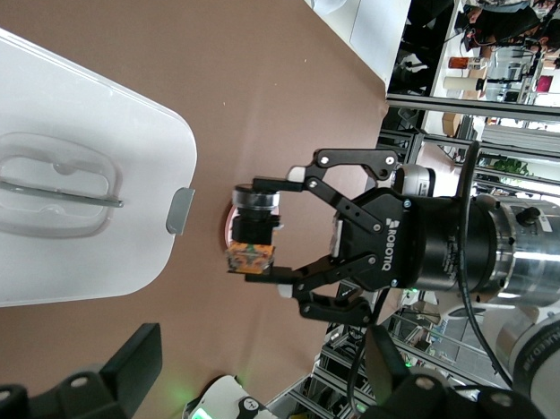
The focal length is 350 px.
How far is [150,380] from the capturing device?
14.0 centimetres

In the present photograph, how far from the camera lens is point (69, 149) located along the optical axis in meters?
0.338

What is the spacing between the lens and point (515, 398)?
0.304 feet

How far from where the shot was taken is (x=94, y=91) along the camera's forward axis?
1.127 feet

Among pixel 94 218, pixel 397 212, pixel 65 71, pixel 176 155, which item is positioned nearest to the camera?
pixel 397 212

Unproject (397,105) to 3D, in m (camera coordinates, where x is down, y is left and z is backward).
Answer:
(-0.392, -0.442, -1.297)

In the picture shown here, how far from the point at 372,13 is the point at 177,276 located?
0.960 metres

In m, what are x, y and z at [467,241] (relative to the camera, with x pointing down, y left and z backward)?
(0.020, -0.119, -0.217)

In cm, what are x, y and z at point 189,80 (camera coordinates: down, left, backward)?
(-22.3, 15.5, -60.0)

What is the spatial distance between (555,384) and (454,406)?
0.187 meters

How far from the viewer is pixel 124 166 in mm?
387

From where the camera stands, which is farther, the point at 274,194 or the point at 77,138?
the point at 77,138

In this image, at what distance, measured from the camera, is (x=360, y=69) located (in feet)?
3.590

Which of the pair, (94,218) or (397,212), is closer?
(397,212)

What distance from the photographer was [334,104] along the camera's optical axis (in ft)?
3.345

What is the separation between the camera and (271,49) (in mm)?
745

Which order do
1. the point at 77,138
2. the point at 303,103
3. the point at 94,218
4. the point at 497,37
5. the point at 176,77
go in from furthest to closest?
the point at 497,37 → the point at 303,103 → the point at 176,77 → the point at 94,218 → the point at 77,138

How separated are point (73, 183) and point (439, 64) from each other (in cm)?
203.9

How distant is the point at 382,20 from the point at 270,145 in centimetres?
66.1

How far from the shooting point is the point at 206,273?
763 mm

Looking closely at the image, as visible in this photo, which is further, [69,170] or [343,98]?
[343,98]

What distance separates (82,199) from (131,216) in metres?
0.063

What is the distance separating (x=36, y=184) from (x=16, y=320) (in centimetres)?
27.3
